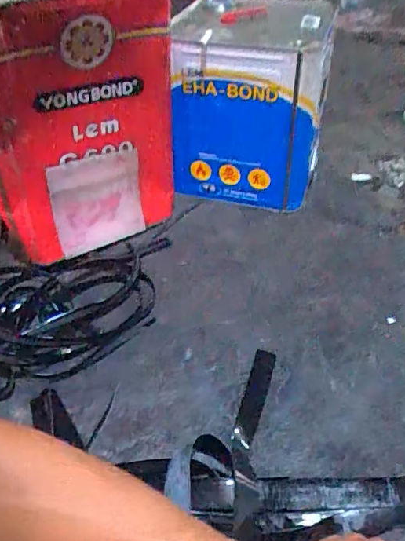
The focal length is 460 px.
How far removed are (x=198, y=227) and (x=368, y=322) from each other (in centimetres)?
30.6

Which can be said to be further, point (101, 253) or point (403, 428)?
point (101, 253)

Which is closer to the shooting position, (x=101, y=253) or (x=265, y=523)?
(x=265, y=523)

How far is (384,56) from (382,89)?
9.2 centimetres

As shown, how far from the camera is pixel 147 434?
528 millimetres

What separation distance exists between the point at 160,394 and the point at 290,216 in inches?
14.62

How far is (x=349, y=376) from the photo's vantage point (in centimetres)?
56.4

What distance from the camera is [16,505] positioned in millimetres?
292

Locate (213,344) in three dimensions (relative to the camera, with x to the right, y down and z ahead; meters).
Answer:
(0.014, 0.097, 0.607)

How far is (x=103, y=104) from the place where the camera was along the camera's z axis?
0.597 meters

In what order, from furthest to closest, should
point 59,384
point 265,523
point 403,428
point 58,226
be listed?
point 58,226 → point 59,384 → point 403,428 → point 265,523

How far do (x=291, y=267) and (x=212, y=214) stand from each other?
0.180 metres

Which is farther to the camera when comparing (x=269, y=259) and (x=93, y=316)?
(x=269, y=259)

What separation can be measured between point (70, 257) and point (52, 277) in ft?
0.147

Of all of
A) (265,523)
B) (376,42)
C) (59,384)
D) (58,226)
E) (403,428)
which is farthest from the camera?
(376,42)

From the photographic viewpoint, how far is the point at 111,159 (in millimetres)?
662

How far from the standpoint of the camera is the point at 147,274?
26.36 inches

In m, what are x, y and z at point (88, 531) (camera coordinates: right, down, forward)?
(-0.073, 0.167, 0.299)

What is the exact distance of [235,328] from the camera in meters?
0.618

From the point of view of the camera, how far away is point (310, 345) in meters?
0.599

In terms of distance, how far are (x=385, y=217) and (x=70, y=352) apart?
1.723 feet

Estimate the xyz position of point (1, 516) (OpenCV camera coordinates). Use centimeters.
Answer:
(-12.5, 15.3, 29.3)

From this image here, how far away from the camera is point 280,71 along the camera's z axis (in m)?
0.640
